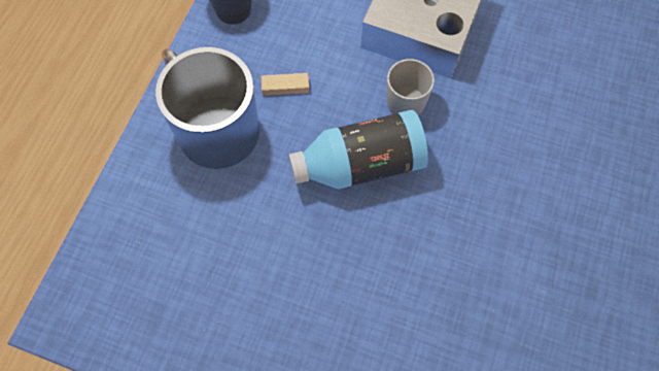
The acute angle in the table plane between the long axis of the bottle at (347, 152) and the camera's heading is 75°.
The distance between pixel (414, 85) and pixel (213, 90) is 21.5 cm.
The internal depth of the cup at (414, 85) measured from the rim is 4.6 cm.
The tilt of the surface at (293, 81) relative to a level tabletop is 1°.
